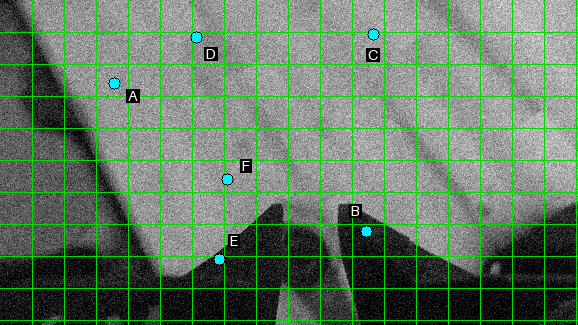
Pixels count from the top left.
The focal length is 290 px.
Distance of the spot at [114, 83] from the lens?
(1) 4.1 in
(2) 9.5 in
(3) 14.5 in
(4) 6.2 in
(3) 14.5 in
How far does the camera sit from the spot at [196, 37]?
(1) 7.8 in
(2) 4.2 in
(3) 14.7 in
(3) 14.7 in
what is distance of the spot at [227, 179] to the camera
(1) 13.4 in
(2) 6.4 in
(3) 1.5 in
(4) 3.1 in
(1) 13.4 in
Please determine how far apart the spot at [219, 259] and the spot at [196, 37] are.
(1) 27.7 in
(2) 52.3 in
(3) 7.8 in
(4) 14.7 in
(4) 14.7 in
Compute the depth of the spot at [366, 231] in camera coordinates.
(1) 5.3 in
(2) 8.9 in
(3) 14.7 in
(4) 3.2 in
(4) 3.2 in
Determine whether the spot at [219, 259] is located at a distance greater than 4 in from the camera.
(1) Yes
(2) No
(2) No
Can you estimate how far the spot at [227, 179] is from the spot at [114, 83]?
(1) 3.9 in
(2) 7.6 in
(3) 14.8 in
(2) 7.6 in
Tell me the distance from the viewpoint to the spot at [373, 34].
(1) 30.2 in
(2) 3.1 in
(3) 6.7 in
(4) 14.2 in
(4) 14.2 in
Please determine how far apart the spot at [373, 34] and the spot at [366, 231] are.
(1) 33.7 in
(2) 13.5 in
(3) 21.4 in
(2) 13.5 in
